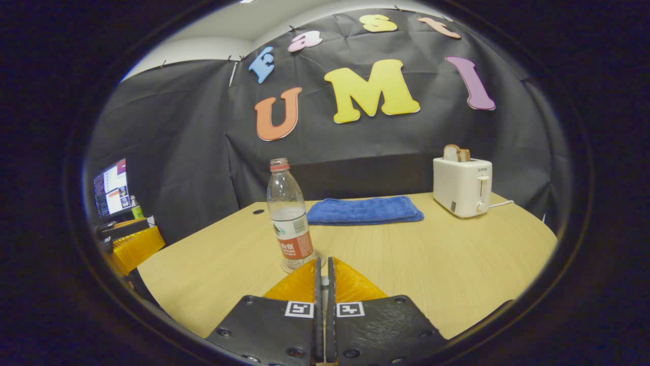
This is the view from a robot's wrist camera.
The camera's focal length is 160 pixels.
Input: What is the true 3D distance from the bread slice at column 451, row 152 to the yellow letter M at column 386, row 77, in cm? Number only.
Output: 40.4
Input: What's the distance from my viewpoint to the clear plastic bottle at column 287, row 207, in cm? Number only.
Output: 25.2
